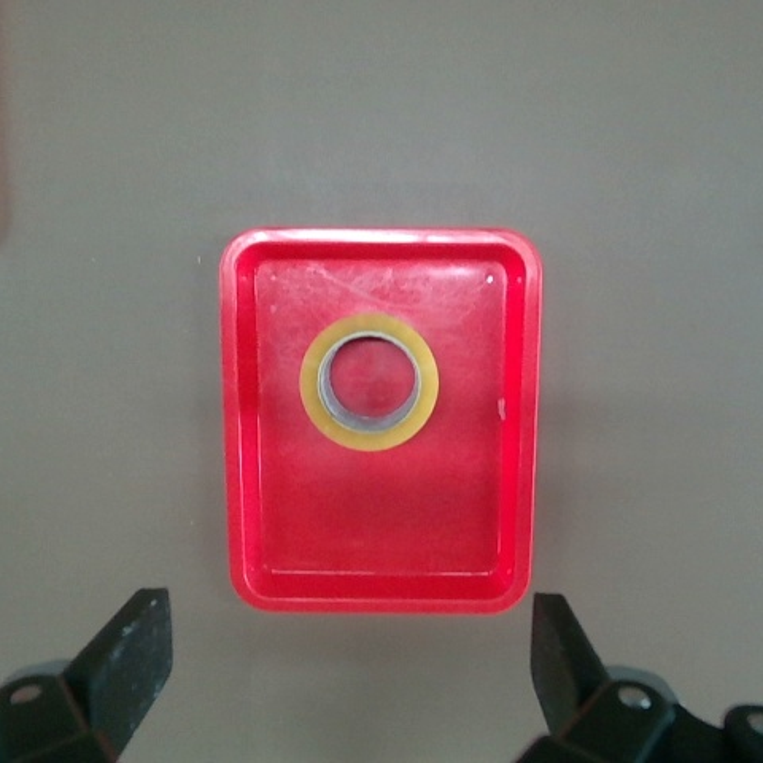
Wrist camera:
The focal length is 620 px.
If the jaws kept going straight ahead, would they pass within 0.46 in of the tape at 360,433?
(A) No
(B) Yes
A
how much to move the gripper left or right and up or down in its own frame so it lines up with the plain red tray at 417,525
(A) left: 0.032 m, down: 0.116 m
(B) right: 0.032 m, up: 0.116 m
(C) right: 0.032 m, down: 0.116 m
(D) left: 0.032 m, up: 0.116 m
C
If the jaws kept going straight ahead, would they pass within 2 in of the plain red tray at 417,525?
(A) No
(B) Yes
A
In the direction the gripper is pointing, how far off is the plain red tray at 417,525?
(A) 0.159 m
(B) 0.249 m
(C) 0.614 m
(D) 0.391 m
D
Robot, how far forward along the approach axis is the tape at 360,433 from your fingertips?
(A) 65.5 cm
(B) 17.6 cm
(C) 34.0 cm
C
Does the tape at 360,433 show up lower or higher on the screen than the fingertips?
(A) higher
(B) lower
A
